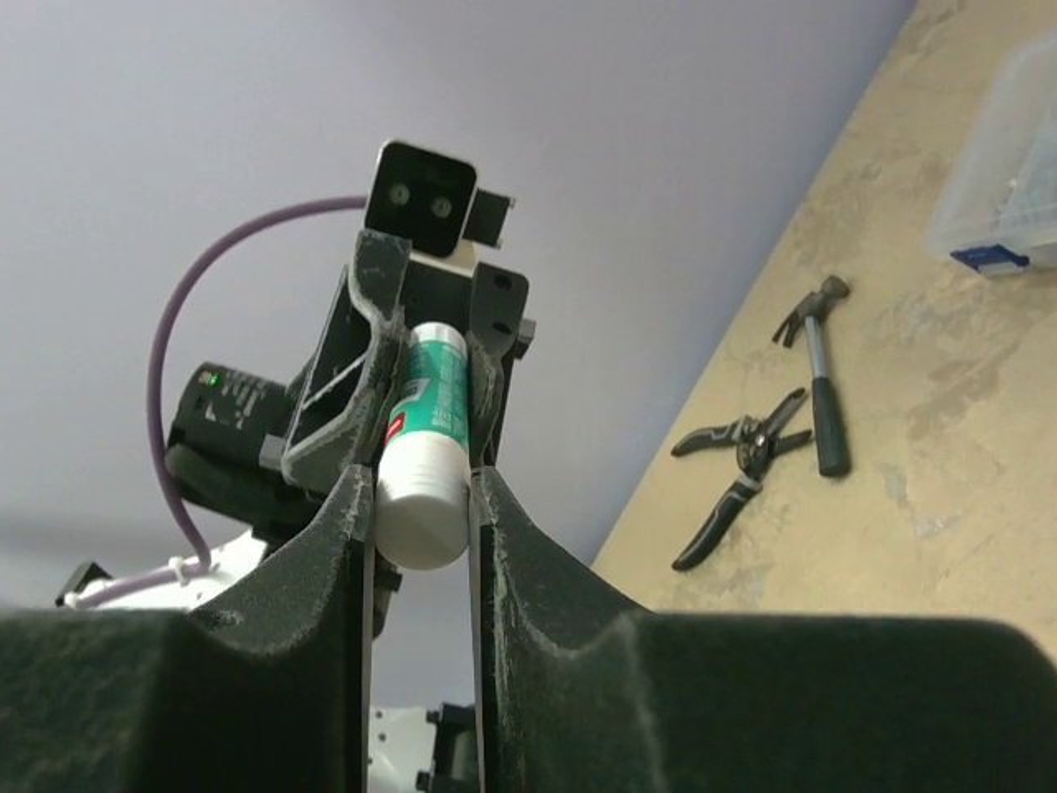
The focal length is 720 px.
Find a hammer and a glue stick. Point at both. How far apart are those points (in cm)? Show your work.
Hammer: at (829, 436), depth ≈ 47.4 cm
Glue stick: at (421, 478), depth ≈ 14.1 cm
Difference across the image ≈ 26.6 cm
Depth difference = 47.4 − 14.1 = 33.3 cm
Distance = √(difference across the image² + depth difference²) = √(26.6² + 33.3²) = 42.6 cm
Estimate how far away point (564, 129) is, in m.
0.671
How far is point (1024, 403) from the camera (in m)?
0.364
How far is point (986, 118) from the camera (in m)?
0.412
